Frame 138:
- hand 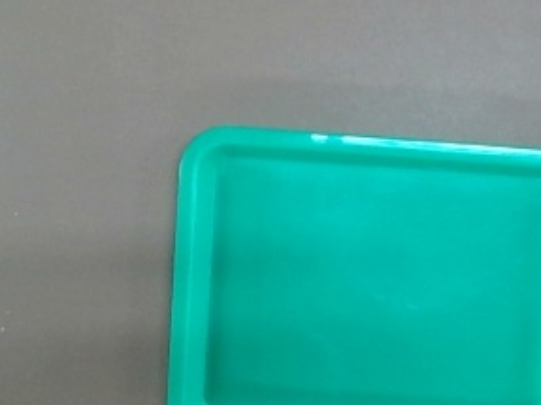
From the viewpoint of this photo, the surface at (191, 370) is 0.604 m away.
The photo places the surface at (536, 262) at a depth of 0.583 m.
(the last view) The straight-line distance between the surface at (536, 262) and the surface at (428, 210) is 0.100 m.
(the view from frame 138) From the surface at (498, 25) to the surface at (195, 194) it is 0.280 m.
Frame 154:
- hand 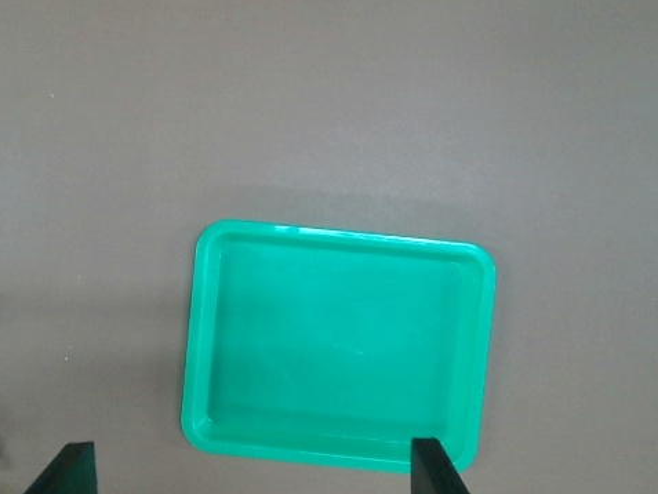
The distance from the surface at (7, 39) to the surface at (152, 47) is 0.171 m.
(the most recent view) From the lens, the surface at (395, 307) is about 0.620 m away.
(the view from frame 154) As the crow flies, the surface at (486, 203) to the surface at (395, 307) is 0.157 m.
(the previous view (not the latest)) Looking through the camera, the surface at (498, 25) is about 0.575 m away.
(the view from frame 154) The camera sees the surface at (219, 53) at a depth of 0.604 m.
